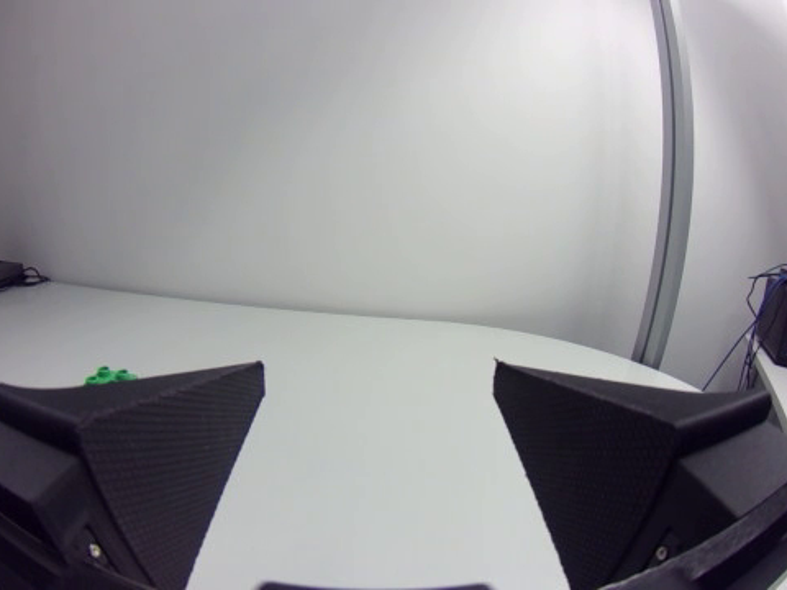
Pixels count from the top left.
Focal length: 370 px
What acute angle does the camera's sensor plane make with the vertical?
About 15°
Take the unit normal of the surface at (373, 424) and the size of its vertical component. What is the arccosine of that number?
About 0°
